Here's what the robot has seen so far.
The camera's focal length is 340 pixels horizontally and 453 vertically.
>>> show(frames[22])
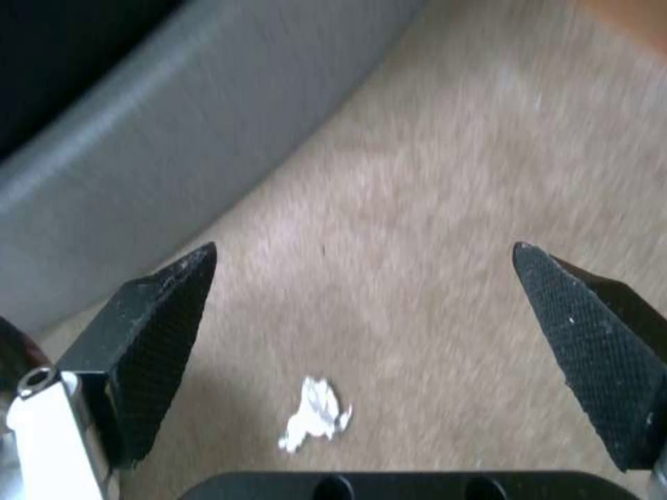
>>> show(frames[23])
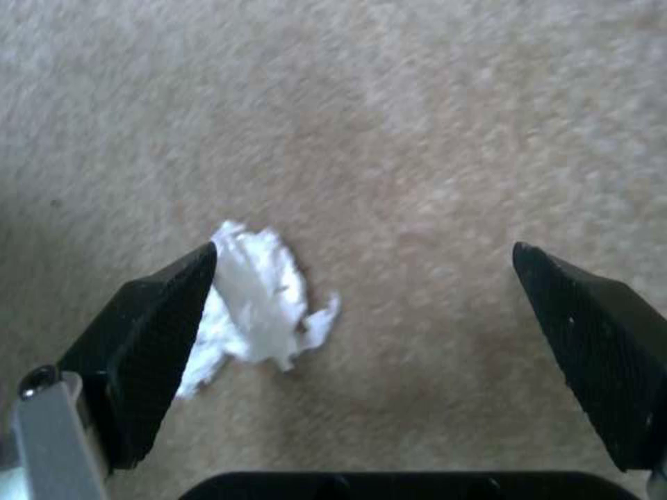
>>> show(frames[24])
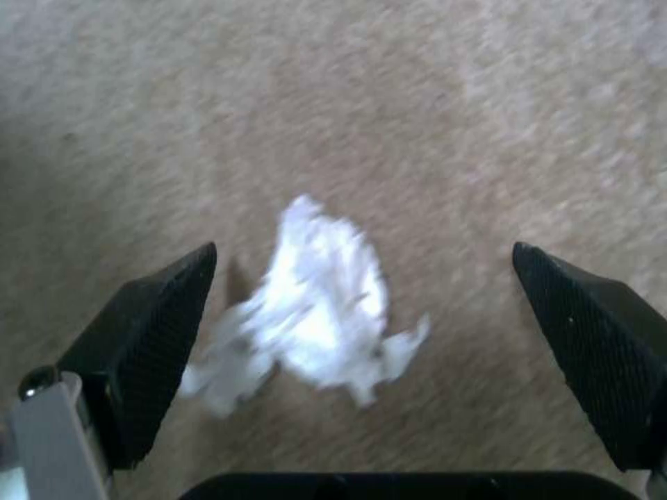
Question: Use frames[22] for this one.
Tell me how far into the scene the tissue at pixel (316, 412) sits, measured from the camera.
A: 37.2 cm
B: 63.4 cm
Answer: A

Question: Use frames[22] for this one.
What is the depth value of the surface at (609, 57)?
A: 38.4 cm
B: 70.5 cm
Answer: A

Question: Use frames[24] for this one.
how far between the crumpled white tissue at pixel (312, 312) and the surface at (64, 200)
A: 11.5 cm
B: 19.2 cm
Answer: A

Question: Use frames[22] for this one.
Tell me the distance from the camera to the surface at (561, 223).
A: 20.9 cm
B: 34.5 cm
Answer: B

